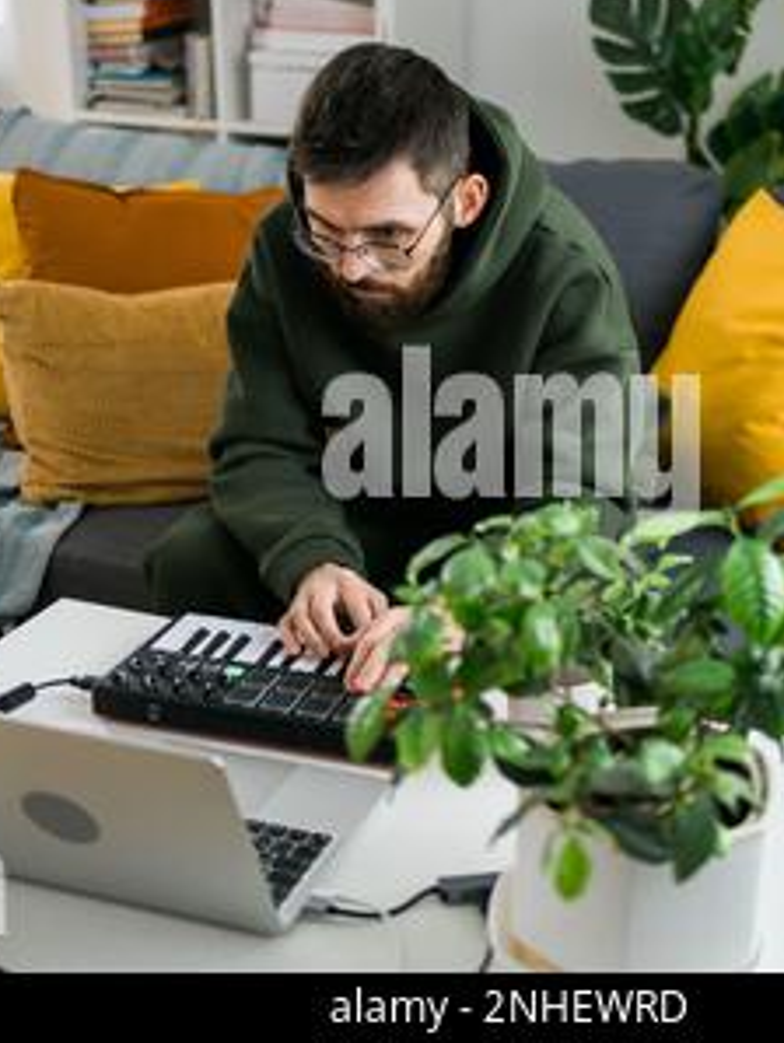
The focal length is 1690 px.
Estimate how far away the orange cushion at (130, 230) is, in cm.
231.1
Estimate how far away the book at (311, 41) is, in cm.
305.9
